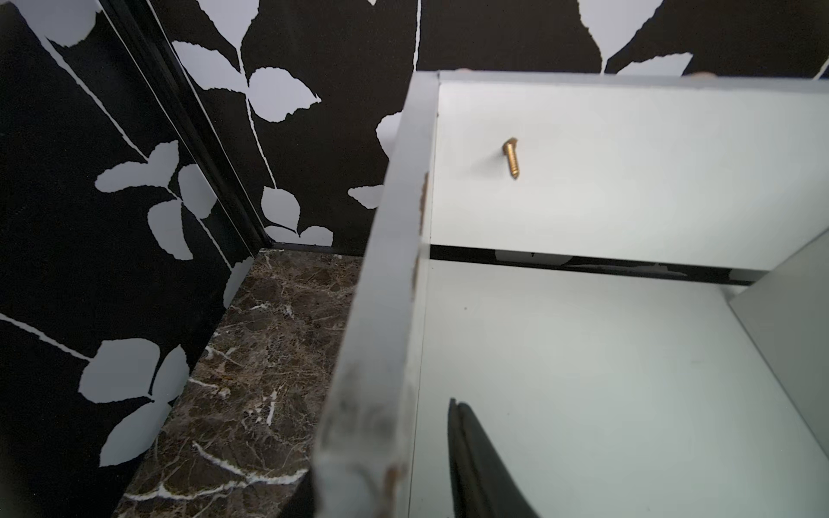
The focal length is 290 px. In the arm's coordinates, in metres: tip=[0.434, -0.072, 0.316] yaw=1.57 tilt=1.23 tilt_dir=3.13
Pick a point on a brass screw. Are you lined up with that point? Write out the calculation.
Brass screw: pixel (511, 143)
Spot straight below the gripper: (407, 450)
Offset right in the picture ~ 0.041 m
Offset up in the picture ~ 0.079 m
Picture right, in the arm's axes = (cos(yaw), sin(yaw)) = (cos(1.57), sin(1.57)) = (0.001, 1.000)
Picture up, in the arm's axes = (-sin(yaw), cos(yaw)) = (-1.000, 0.001)
Move = offset right * picture right + offset up * picture up = 0.041 * (0.001, 1.000) + 0.079 * (-1.000, 0.001) = (-0.079, 0.041) m
Goal = tip + move = (0.434, -0.072) + (-0.079, 0.041) = (0.355, -0.031) m
Length of the move = sqrt((-0.079)**2 + 0.041**2) = 0.089 m
Lined up (within 0.02 m)? 0.089 >= 0.02, so no
